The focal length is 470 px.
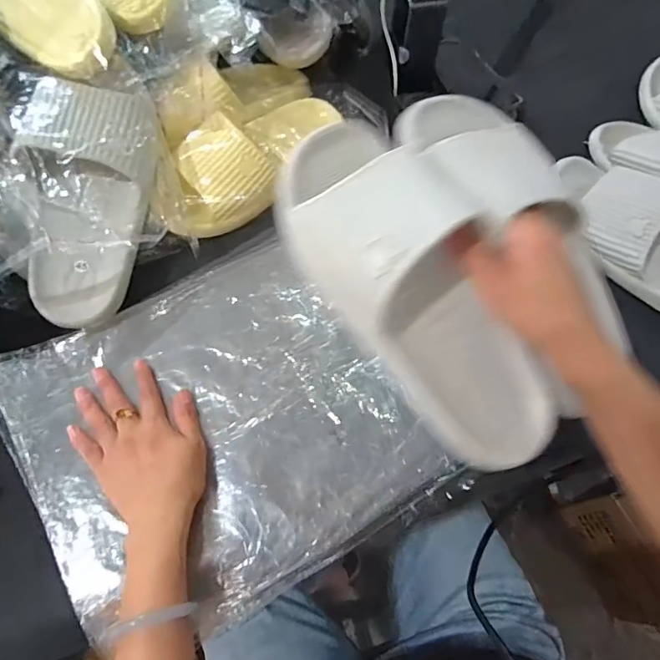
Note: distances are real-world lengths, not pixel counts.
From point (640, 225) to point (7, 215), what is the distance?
0.627 metres

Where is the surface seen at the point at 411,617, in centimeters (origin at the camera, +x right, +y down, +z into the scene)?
(10.2, 36.0, 58.4)

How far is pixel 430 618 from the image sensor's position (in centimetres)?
57.4

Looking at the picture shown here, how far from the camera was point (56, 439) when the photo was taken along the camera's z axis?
41.7 cm

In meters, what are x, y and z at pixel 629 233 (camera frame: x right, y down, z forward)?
(0.318, -0.102, 0.495)

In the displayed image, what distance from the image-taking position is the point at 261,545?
0.385m

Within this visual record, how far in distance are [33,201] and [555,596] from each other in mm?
1297

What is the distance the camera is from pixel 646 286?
19.54 inches

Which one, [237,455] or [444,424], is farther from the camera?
[237,455]

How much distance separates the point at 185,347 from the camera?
0.469 metres

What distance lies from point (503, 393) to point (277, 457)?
8.01 inches

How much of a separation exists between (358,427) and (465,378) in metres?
0.133

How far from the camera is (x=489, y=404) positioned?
1.070 ft

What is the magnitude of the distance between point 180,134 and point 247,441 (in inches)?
13.17

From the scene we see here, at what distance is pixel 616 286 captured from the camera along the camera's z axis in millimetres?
510

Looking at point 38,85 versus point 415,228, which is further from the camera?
point 38,85

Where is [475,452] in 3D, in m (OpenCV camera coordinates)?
(0.099, 0.083, 0.318)

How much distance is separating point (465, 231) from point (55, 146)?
37.2 cm

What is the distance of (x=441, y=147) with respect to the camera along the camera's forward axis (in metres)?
0.344

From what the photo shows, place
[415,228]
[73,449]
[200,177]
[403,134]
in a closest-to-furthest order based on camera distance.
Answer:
[415,228] < [403,134] < [73,449] < [200,177]

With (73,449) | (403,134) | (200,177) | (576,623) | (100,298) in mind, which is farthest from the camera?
(576,623)

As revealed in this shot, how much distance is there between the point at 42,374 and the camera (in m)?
0.437

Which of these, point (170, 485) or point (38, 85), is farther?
point (38, 85)
